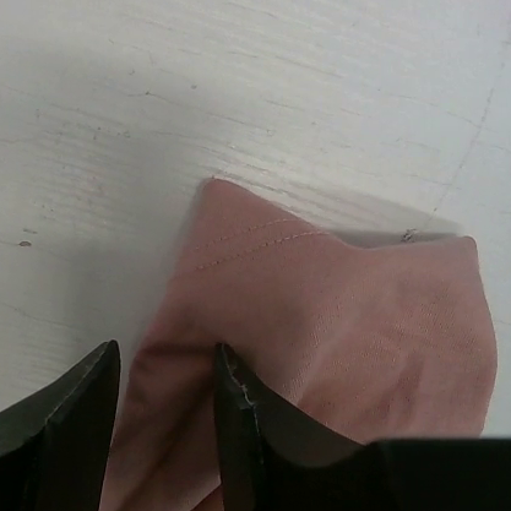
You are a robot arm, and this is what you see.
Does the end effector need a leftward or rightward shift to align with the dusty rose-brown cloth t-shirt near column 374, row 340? Right
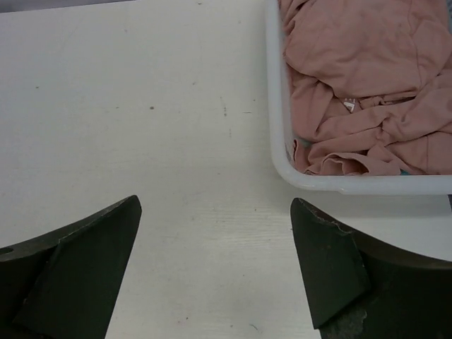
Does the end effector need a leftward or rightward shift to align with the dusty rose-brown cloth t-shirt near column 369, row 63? Right
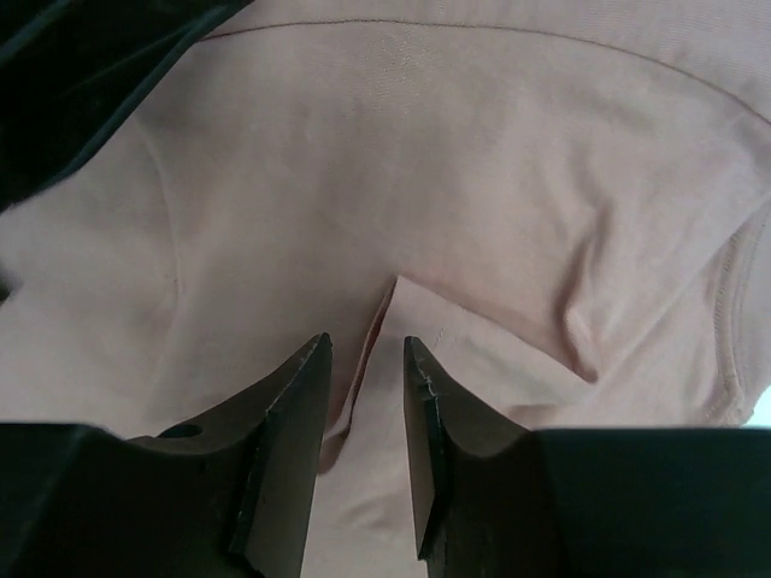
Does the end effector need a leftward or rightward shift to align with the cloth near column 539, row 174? Right
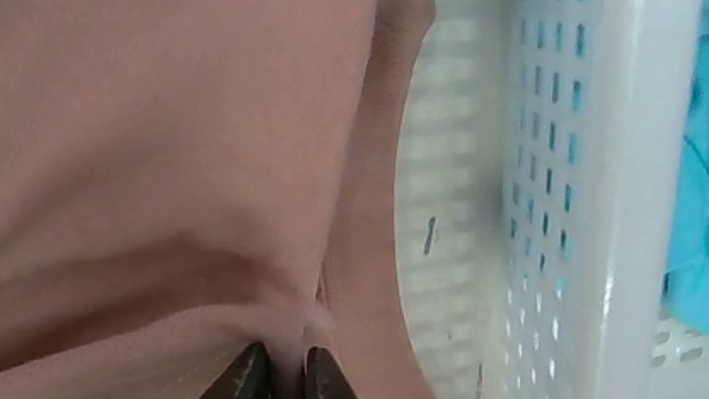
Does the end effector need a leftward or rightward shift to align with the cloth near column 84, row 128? Left
